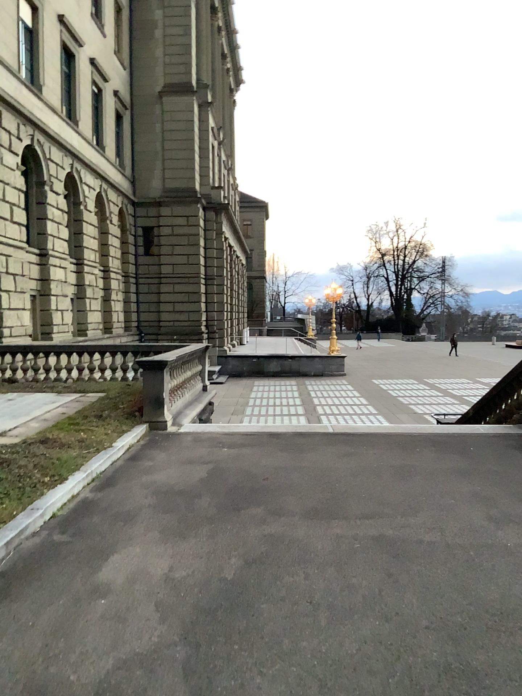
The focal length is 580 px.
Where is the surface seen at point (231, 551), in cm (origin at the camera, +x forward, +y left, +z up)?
(405, 20, -148)

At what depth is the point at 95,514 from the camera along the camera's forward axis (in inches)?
189

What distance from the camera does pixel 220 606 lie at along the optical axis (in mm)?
3275

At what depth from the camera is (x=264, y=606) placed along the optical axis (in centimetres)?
328

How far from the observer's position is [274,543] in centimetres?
420

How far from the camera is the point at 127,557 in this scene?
395cm

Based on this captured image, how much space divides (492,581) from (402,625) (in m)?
0.89

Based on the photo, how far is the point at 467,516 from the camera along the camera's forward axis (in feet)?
15.6

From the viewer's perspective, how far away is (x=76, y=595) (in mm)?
3402

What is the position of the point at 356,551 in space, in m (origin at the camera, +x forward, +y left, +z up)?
(4.06, -0.68, -1.49)

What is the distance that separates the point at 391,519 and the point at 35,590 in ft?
8.91

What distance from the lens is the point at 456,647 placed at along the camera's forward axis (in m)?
2.89

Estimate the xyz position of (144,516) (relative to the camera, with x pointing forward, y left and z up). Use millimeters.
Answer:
(4734, 949, -1445)

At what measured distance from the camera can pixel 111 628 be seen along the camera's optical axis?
303 centimetres
